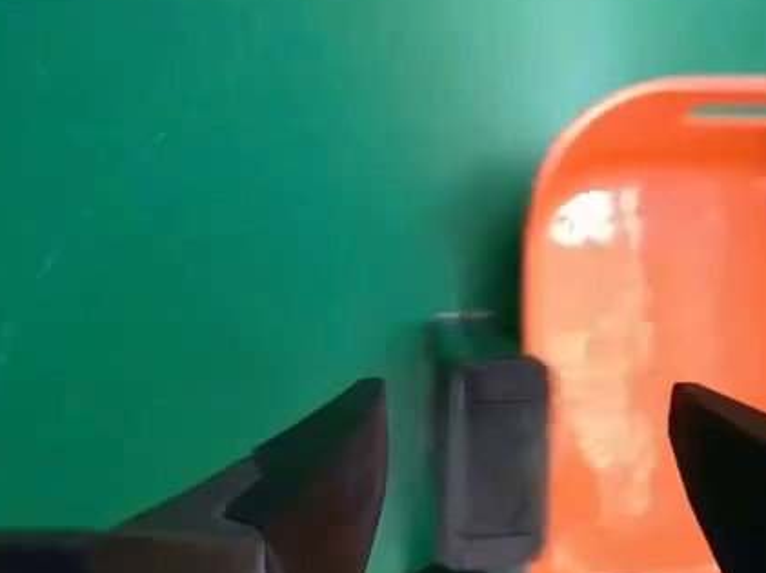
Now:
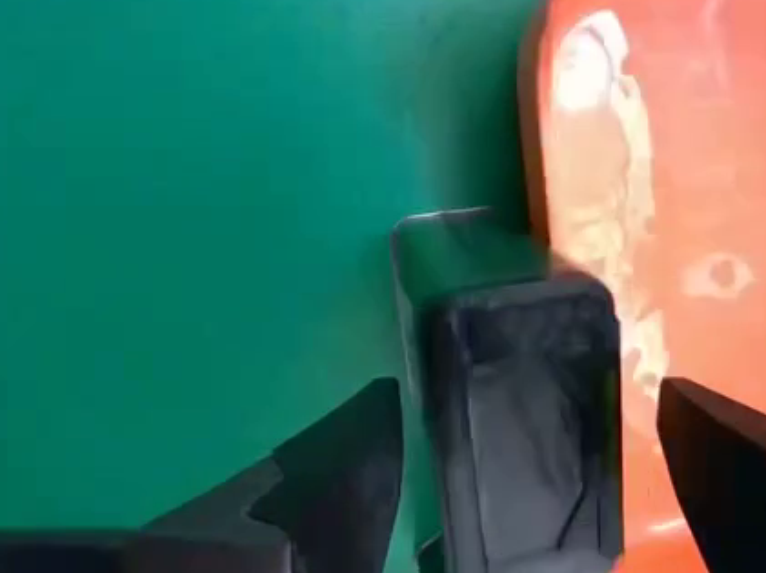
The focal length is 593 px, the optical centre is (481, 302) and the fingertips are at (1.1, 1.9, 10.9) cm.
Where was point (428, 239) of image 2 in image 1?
[448, 329]
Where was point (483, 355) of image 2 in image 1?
[475, 399]
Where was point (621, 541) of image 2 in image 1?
[544, 536]
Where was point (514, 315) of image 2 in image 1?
[495, 378]
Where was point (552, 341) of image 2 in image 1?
[518, 397]
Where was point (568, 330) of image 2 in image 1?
[529, 391]
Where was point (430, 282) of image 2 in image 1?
[446, 353]
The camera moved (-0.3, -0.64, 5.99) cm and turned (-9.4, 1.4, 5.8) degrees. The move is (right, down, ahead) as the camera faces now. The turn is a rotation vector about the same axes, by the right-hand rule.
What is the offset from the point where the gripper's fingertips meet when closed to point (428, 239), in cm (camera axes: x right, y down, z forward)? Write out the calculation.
Match in image 1: (448, 329)
Lens distortion: small
With the camera's turn undone = (448, 329) rotated by (9.4, -1.4, -5.8) degrees = (431, 235)
Disparity in y = 235 - 239 = -4 px, too small to triangulate
Depth ≈ 14.3 cm
Right of the camera = (x - centre x) * depth / focal length = (428 - 481) * 14.3 / 593 = -1.3 cm
Down from the camera = (y - centre y) * depth / focal length = (239 - 302) * 14.3 / 593 = -1.5 cm
Offset = (right, down, depth) - fingertips = (-1.3, -1.5, 14.3) - (1.1, 1.9, 10.9) = (-2.4, -3.4, 3.4) cm
Is that point where the fingertips would close? no
